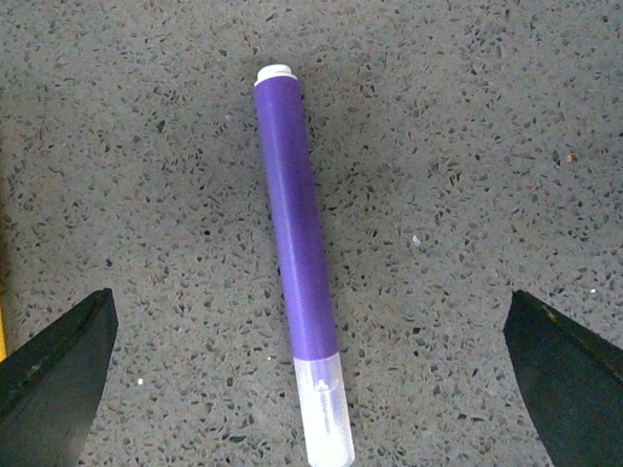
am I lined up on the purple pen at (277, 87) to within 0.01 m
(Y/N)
N
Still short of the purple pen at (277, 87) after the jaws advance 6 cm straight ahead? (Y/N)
Y
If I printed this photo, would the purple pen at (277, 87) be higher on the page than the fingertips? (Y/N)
Y
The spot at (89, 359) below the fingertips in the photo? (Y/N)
Y
